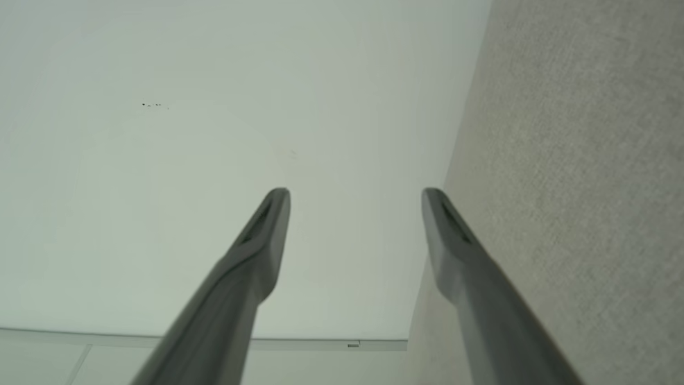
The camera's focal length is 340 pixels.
Q1. Depth of the spot at pixel (137, 331) from the viewer? Measure in inches.
A1. 43.5

Q2. how far away is the spot at pixel (602, 258) from the camera in this shot
Measure in inches.
A2. 6.6

Q3. Distance from camera to the spot at pixel (404, 107): does it exceed 10in?
A3. yes

Q4. Can you tell me which is farther away, the spot at pixel (521, 25) or the spot at pixel (309, 46)?
A4. spot at pixel (309, 46)

